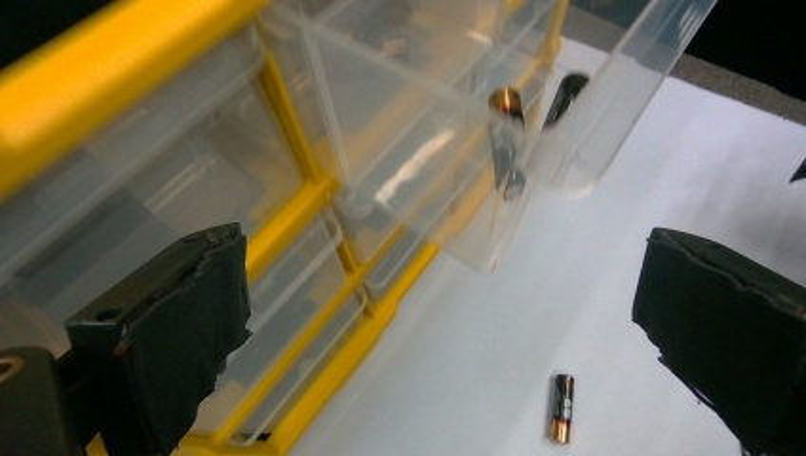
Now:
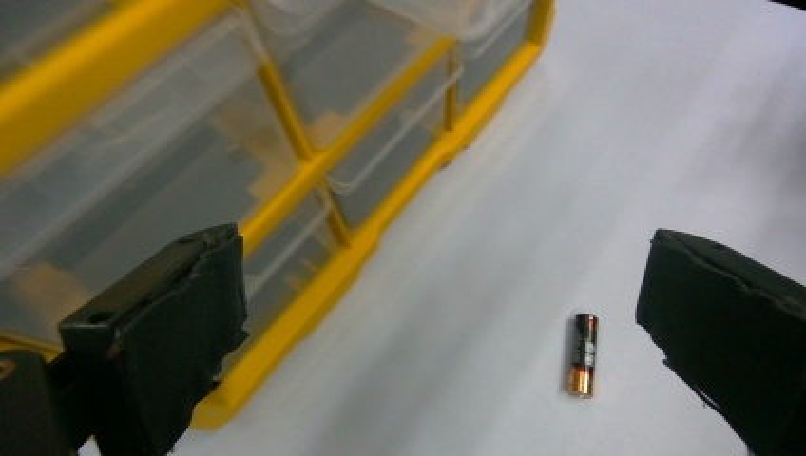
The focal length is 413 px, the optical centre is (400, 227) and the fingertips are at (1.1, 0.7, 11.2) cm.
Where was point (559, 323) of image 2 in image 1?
[544, 381]
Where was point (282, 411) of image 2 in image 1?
[318, 455]
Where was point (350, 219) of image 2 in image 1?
[374, 294]
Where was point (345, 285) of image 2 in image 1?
[368, 348]
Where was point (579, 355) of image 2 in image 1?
[559, 410]
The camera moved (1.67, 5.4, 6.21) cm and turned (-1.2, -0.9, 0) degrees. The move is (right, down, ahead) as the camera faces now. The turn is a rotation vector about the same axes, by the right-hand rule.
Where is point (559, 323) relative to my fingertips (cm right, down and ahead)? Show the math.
Match in image 1: (544, 381)
Lens distortion: small
Corrected for the turn = (544, 381) rotated by (1.2, 0.9, 0) degrees = (550, 372)
Shift in y = 372 − 323 = 49 px
Pixels from centre = 372 − 227 = 145 px
Depth = (focal length × move down − pixels from centre × move ahead) / shift = (413 × 5.4 − 145 × 6.21) / 49 = (2230.2 − 900.45) / 49 = 1329.75 / 49 = 27.1 cm
Right of the camera = (x − centre x) × depth / focal length = (559 − 400) × 27.1 / 413 = 10.4 cm
Down from the camera = (y − centre y) × depth / focal length = (323 − 227) × 27.1 / 413 = 6.3 cm
From the fingertips = (right, down, depth) − fingertips = (10.4, 6.3, 27.1) − (1.1, 0.7, 11.2) = (9.3, 5.6, 15.9) cm
If I closed now, would that point be between the fingertips? no
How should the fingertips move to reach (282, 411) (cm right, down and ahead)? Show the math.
Match in image 1: (318, 455)
Lens distortion: small
Corrected for the turn = (318, 455) rotated by (1.2, 0.9, 0) degrees = (326, 443)
Shift in x = 326 − 282 = 44 px
Pixels from centre = 326 − 400 = -74 px
Depth = (focal length × move right − pixels from centre × move ahead) / shift = (413 × 1.67 − (-74) × 6.21) / 44 = (689.71 − (-459.54)) / 44 = 1149.25 / 44 = 26.1 cm
Right of the camera ≈ -7.6 cm
Down from the camera ≈ 11.7 cm
From the fingertips = (right, down, depth) − fingertips = (-7.6, 11.7, 26.1) − (1.1, 0.7, 11.2) = (-8.7, 11.0, 14.9) cm
If I closed now, would that point be between the fingertips? no
